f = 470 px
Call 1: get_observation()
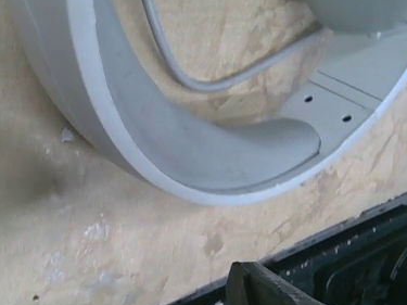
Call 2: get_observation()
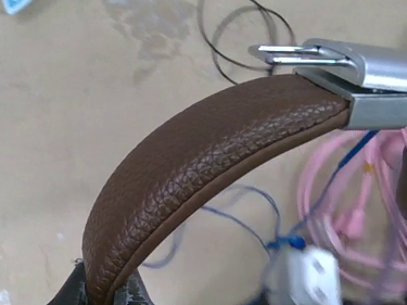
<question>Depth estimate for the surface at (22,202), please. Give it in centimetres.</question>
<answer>45.4 centimetres</answer>
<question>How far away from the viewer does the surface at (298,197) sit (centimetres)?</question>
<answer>54.9 centimetres</answer>
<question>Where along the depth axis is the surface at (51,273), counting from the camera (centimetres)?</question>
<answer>45.1 centimetres</answer>
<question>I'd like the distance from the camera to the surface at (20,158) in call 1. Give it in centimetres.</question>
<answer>16.3 centimetres</answer>
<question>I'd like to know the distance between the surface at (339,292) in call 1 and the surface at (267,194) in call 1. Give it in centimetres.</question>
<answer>17.1 centimetres</answer>
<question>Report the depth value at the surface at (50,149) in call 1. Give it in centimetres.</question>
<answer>17.2 centimetres</answer>
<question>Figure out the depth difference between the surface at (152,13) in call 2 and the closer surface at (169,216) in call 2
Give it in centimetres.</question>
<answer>42.7 centimetres</answer>
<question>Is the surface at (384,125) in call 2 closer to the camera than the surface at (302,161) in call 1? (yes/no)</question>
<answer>yes</answer>
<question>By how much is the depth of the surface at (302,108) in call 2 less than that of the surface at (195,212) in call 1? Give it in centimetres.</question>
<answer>12.7 centimetres</answer>
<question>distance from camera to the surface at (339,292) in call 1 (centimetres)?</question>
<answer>33.0 centimetres</answer>
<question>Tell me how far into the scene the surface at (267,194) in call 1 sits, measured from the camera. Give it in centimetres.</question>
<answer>19.4 centimetres</answer>
